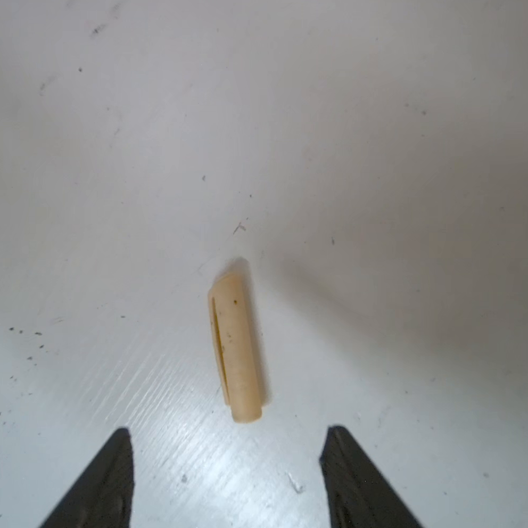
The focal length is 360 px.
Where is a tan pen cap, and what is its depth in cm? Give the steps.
Location: (234, 343)
Edges: (214, 351), (253, 345)
Apparent size = sqrt((253 - 214)**2 + (351 - 345)**2) = 39 px
Actual size ~ 1.7 cm
Distance from the camera = focal length * actual size / apparent size = 360 * 1.7 / 39 = 15.7 cm
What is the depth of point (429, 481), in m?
0.139
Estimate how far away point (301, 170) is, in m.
0.158
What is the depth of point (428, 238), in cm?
14.2
